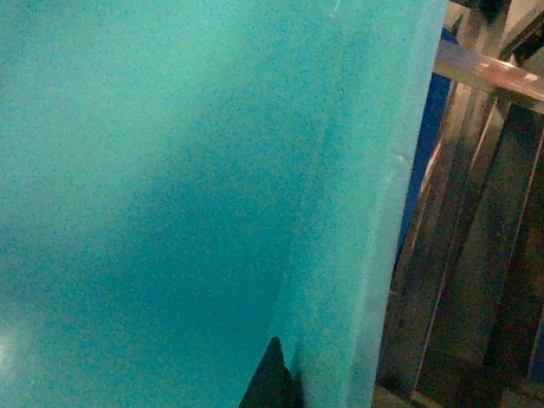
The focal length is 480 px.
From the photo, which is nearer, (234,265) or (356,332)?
(356,332)

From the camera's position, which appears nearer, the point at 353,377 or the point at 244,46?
the point at 353,377

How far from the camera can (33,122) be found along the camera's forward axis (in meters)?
0.179

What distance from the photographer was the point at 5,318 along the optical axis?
0.516 ft

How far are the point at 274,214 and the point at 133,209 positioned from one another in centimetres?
5.1

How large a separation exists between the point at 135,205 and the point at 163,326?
1.79 inches

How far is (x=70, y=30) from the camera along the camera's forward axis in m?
0.190

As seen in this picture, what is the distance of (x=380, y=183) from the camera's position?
7.2 cm

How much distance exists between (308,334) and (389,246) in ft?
0.111

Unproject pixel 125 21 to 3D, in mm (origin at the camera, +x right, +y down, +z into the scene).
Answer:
(-58, -72, 192)

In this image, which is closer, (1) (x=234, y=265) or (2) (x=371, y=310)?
(2) (x=371, y=310)

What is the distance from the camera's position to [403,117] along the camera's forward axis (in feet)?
0.237

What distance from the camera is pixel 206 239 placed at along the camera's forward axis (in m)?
0.169

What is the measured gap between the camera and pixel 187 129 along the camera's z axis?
18.1 cm

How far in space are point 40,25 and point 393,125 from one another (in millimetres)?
171

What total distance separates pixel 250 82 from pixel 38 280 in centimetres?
10.7

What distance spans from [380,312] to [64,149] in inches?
5.84

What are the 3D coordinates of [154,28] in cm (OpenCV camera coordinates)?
(-4.7, -6.9, 19.2)

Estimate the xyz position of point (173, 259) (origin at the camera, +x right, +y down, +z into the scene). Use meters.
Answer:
(-0.035, 0.020, 0.167)

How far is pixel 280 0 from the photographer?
0.194 metres

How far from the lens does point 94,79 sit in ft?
0.608
